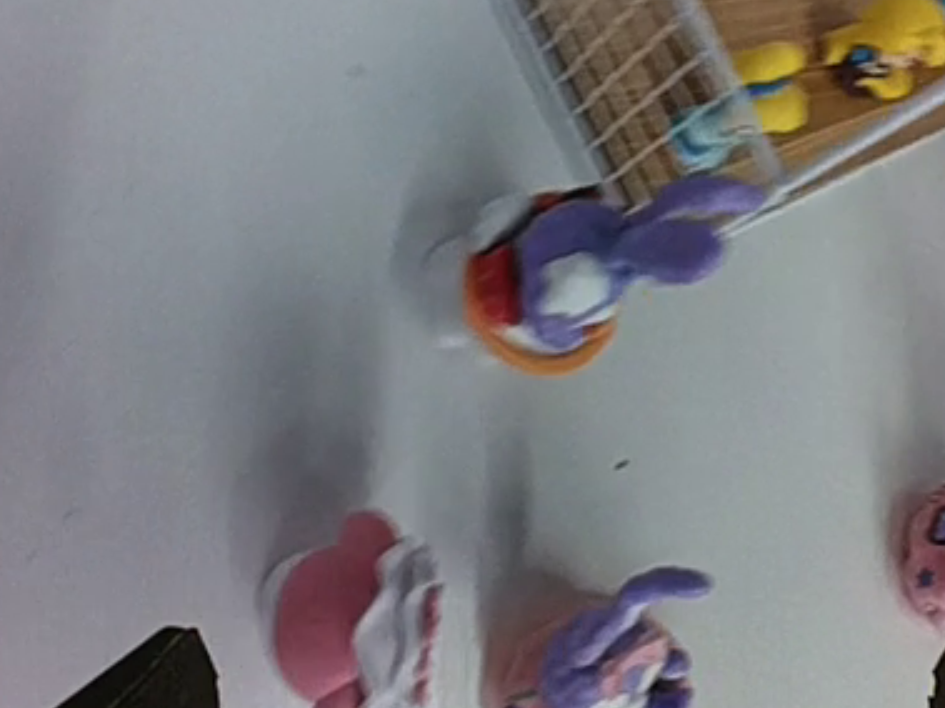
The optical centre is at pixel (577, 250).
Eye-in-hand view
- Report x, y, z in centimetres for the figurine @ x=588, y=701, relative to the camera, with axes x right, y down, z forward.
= (0.2, 11.4, 19.7)
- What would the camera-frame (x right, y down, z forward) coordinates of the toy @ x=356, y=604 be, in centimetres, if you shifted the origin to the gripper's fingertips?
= (-4.9, 2.5, 8.1)
